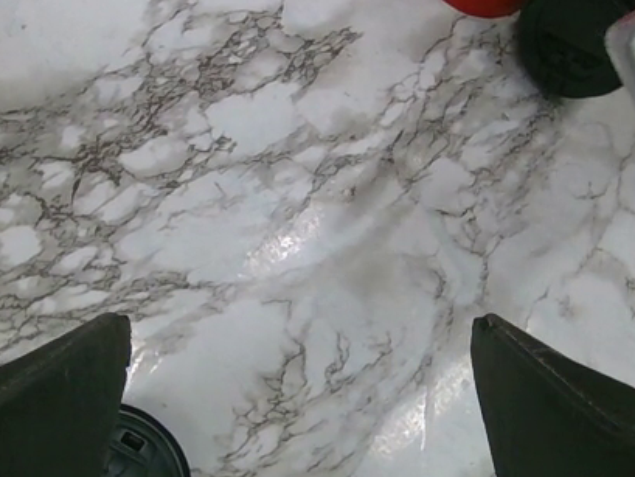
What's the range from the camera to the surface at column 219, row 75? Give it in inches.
Its depth is about 15.3 inches.
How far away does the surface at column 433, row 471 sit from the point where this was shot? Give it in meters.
Maybe 0.363 meters.
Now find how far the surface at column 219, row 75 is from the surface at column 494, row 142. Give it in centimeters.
Just about 19.5 centimeters.
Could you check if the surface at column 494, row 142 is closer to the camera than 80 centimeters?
yes
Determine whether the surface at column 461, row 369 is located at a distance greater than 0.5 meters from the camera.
no
